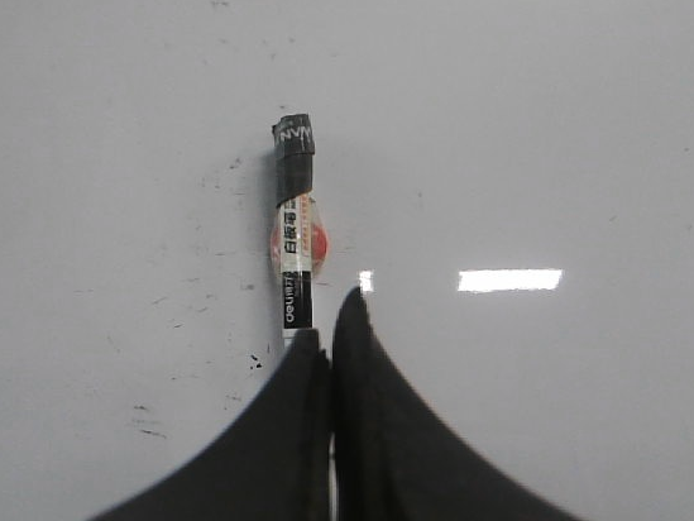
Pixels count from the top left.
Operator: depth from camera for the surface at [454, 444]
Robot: It's about 8.1 cm away.
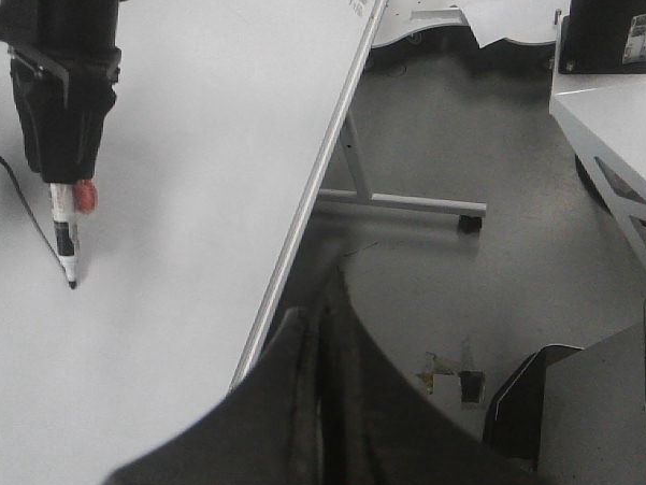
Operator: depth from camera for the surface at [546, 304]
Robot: It's about 116.3 cm away.
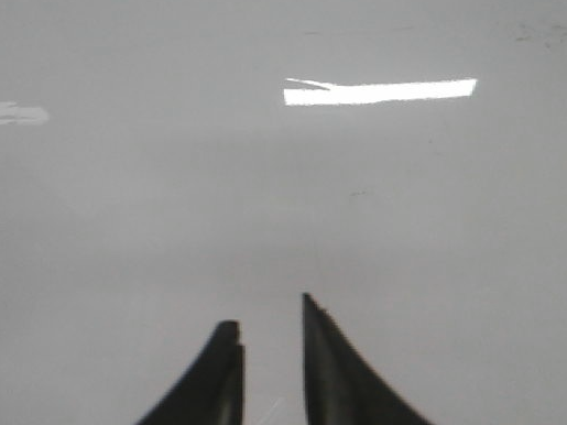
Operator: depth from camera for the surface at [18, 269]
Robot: It's about 37.7 cm away.
